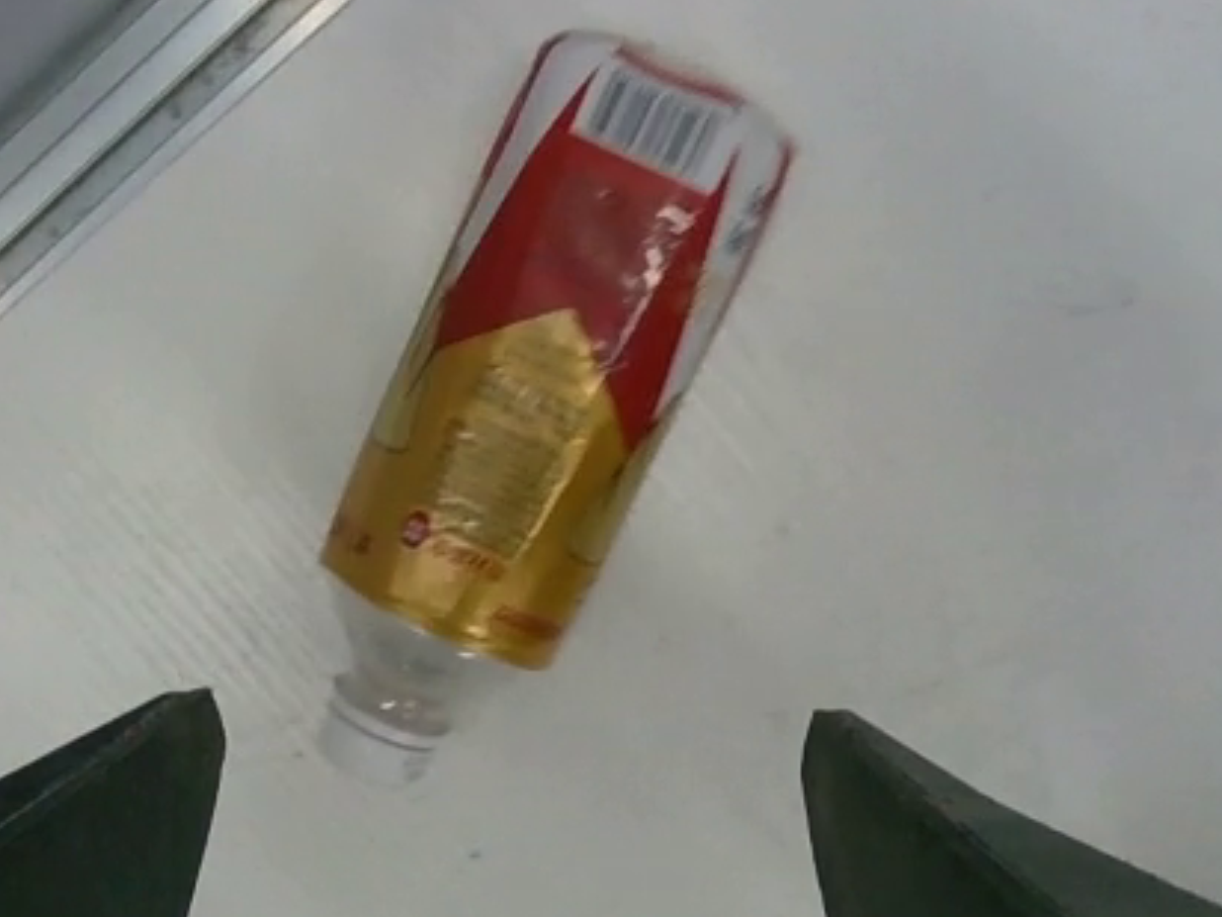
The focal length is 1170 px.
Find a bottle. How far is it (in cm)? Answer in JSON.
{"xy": [627, 188], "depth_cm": 24.9}
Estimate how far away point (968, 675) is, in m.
0.343
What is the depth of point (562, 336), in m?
0.255
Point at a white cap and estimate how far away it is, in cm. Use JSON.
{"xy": [363, 746], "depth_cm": 29.0}
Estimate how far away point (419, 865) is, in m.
0.346
